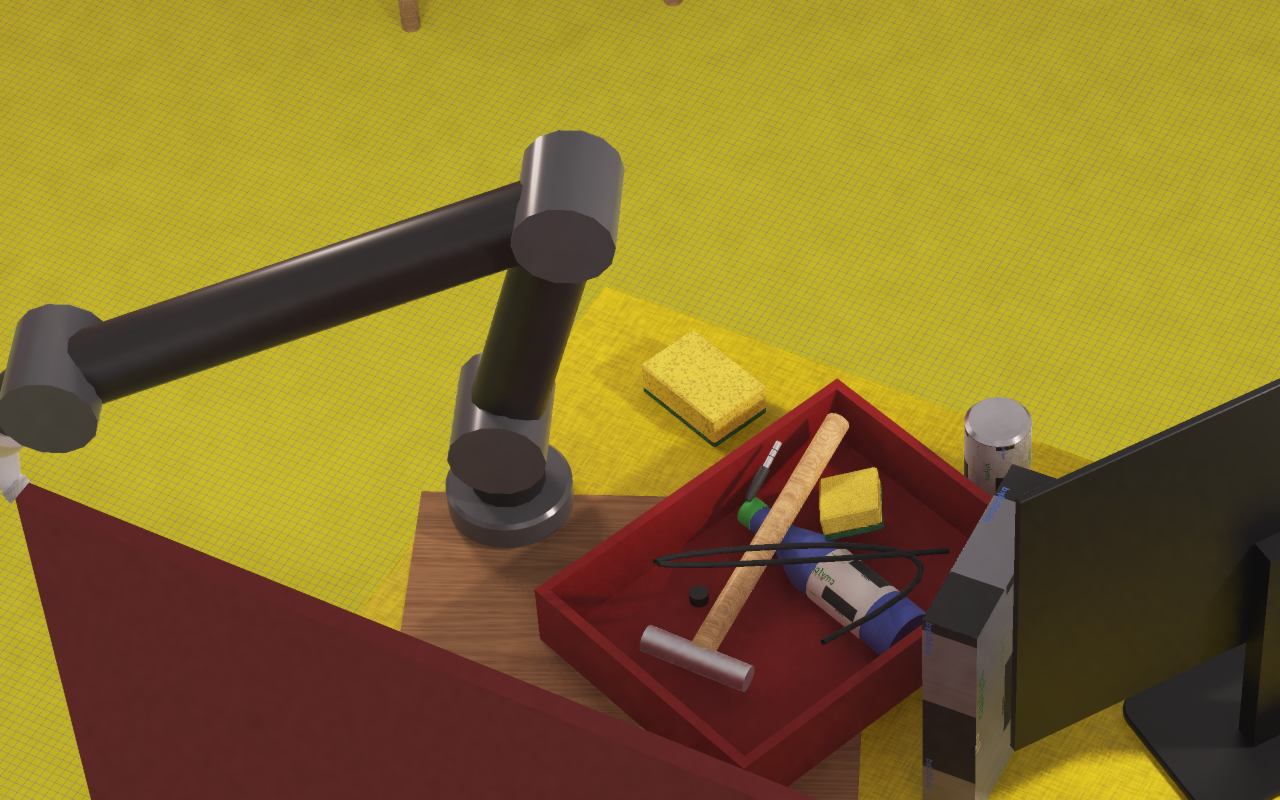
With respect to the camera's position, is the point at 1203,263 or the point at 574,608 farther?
the point at 1203,263

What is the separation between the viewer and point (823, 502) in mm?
3984

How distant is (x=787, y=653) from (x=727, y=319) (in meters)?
1.531

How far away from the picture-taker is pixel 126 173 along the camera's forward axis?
5690 millimetres

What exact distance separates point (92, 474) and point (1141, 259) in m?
1.427

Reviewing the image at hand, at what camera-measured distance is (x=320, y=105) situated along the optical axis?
18.909 ft

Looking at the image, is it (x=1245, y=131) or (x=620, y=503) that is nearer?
(x=620, y=503)

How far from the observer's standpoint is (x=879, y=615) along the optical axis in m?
3.900

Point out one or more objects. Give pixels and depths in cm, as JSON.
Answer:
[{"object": "box", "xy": [973, 656], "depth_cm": 362.3}, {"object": "can", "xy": [996, 441], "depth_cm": 396.1}]

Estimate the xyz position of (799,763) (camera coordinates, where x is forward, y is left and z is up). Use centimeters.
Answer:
(383.1, -15.0, -34.2)

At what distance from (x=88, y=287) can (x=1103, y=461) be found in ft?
7.827

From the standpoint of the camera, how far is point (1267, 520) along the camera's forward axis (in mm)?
3637

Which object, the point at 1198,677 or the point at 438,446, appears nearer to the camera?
the point at 1198,677

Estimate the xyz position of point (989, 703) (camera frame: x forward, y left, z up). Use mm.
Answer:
(3715, -319, -277)

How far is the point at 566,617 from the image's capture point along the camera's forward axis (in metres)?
3.899

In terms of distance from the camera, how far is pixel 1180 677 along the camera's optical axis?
3.893 meters

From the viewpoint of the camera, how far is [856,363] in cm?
536.9

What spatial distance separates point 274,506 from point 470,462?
131.0 cm
